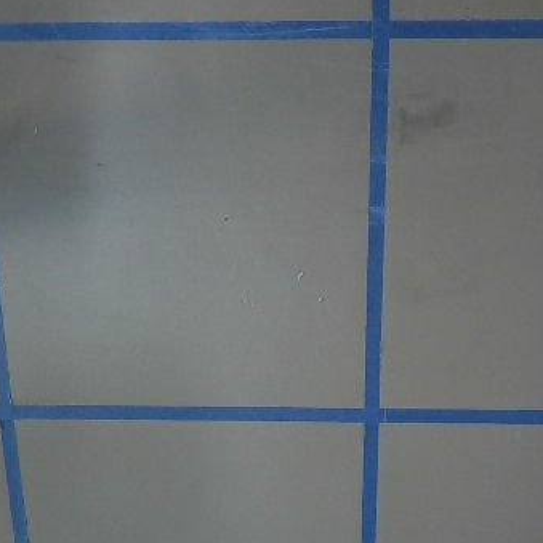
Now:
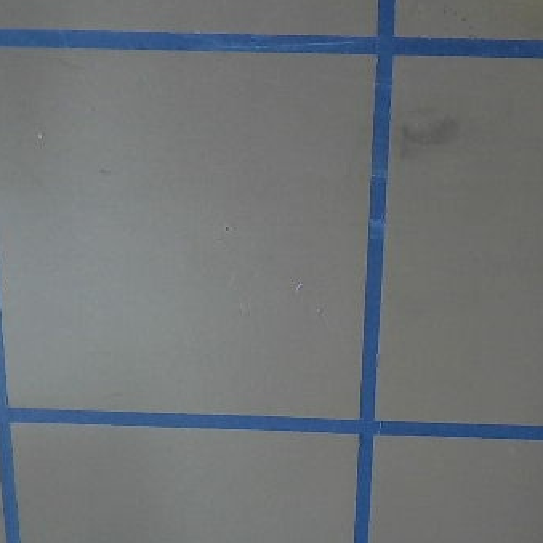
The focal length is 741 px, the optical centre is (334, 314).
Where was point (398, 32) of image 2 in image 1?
[393, 15]
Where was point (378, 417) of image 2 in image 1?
[383, 405]
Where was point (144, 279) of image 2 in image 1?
[145, 272]
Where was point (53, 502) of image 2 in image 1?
[60, 498]
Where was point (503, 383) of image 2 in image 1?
[508, 368]
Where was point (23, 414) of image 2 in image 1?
[27, 410]
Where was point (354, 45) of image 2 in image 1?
[350, 30]
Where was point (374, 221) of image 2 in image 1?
[374, 208]
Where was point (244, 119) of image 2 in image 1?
[240, 108]
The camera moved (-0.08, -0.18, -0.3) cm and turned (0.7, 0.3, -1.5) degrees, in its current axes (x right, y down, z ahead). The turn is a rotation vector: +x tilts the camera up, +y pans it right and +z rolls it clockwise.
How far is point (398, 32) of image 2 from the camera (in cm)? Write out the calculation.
Same point in image 1: (393, 15)
Lens distortion: small
Corrected for the turn = (393, 15) rotated by (-0.7, -0.3, 1.5) degrees = (396, 27)
Parallax in y = 27 − 32 = -5 px, too small to triangulate
Depth ≈ 42.5 cm
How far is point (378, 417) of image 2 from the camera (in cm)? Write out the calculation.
Same point in image 1: (383, 405)
Lens distortion: small
Corrected for the turn = (383, 405) rotated by (-0.7, -0.3, 1.5) degrees = (377, 415)
Parallax in y = 415 − 417 = -2 px, too small to triangulate
Depth ≈ 48.8 cm
